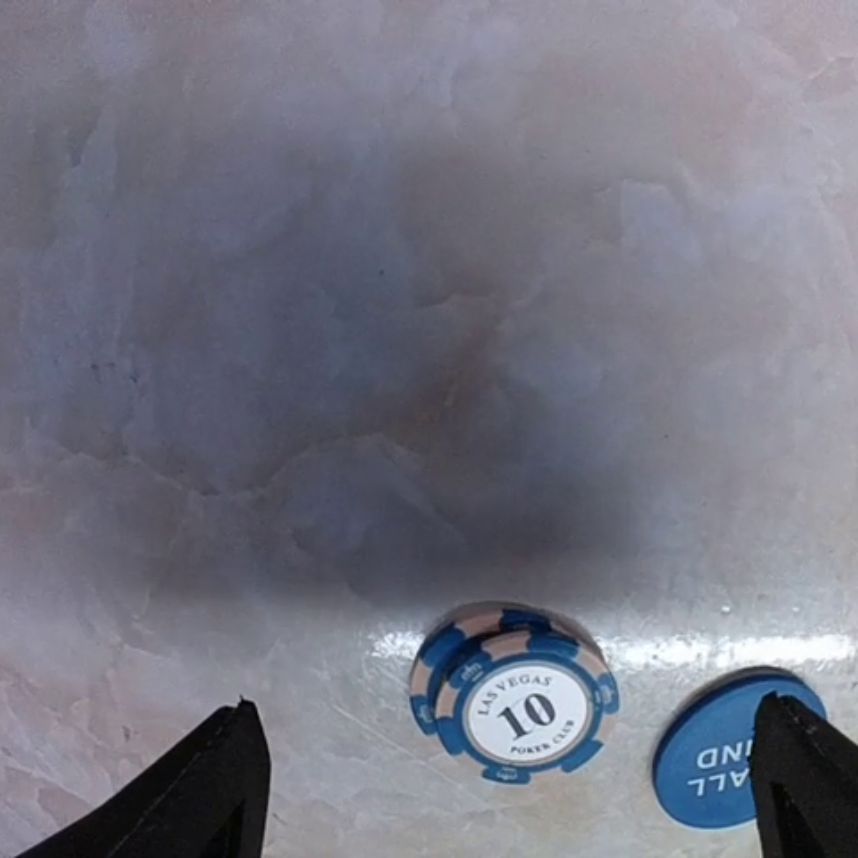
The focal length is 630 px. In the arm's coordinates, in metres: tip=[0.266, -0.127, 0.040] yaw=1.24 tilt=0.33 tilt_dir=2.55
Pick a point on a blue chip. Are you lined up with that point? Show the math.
Blue chip: pixel (701, 773)
Going straight down, the gripper lands at: (492, 659)
Error right in the image ≈ 0.051 m
Error up in the image ≈ -0.042 m
Image right, in the arm's axes = (cos(yaw), sin(yaw)) = (cos(1.24), sin(1.24)) = (0.325, 0.946)
Image up, in the arm's axes = (-sin(yaw), cos(yaw)) = (-0.946, 0.325)
Move = error right × image right + error up × image up = 0.051 × (0.325, 0.946) + (-0.042) × (-0.946, 0.325) = (0.056, 0.035) m
Goal = tip + move = (0.266, -0.127) + (0.056, 0.035) = (0.322, -0.092) m
Distance to move = √(0.056² + 0.035²) = 0.066 m
Lined up (within 0.02 m)? 0.066 ≥ 0.02, so no
